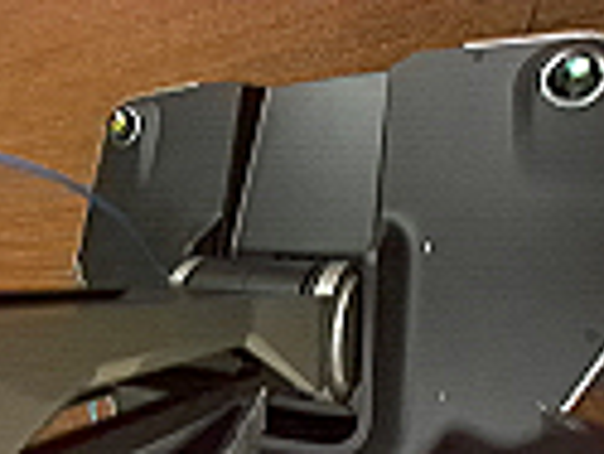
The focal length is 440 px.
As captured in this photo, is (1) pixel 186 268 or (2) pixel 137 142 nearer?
(1) pixel 186 268

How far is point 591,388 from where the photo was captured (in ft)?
1.14

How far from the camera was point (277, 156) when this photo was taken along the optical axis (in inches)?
21.49

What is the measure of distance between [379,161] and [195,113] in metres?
0.25

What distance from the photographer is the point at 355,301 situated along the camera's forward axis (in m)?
0.37

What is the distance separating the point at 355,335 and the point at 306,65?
1.932 ft

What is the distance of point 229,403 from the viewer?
253mm

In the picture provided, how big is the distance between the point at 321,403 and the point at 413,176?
240 mm

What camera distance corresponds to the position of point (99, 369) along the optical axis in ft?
0.60

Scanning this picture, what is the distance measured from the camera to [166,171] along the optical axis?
57.6 cm

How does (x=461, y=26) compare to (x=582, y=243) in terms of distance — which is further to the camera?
(x=461, y=26)

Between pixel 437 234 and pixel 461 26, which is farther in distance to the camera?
pixel 461 26

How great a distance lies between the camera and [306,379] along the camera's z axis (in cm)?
32.6

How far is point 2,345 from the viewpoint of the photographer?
160 mm

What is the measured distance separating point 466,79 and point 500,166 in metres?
0.10

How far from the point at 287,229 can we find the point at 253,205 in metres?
0.06

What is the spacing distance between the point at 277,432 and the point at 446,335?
0.18 m

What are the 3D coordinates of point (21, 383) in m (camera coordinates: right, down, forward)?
(-0.097, 0.055, 0.159)

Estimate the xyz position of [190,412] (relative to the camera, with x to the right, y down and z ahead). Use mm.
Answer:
(-56, 95, 227)

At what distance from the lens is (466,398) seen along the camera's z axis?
384 millimetres

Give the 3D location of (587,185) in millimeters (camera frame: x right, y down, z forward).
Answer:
(255, -37, 373)
